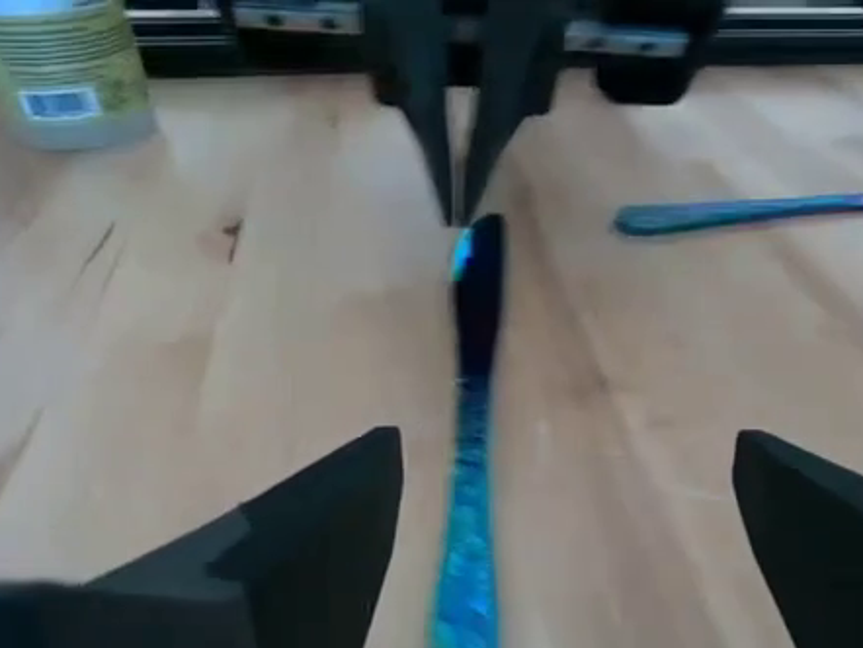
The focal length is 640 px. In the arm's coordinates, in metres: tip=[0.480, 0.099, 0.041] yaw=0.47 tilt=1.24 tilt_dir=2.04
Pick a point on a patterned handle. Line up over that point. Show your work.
Patterned handle: pixel (465, 567)
Where the gripper would land: (558, 621)
Error right in the image ≈ -0.022 m
Error up in the image ≈ 0.012 m
Image right, in the arm's axes = (cos(yaw), sin(yaw)) = (cos(0.47), sin(0.47)) = (0.892, 0.453)
Image up, in the arm's axes = (-sin(yaw), cos(yaw)) = (-0.453, 0.892)
Move = error right * image right + error up * image up = -0.022 * (0.892, 0.453) + 0.012 * (-0.453, 0.892) = (-0.025, 0.001) m
New position = tip + move = (0.480, 0.099) + (-0.025, 0.001) = (0.455, 0.100) m
Distance to move = sqrt((-0.025)^2 + 0.001^2) = 0.025 m
Lined up already (within 0.02 m)? 0.025 >= 0.02, so no
